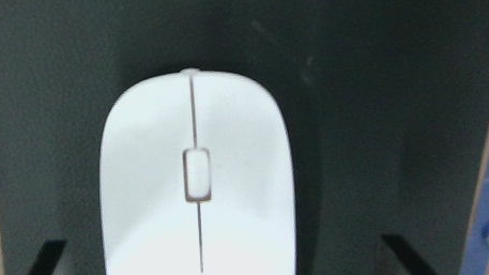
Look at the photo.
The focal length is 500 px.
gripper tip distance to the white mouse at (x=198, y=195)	0.027 metres.
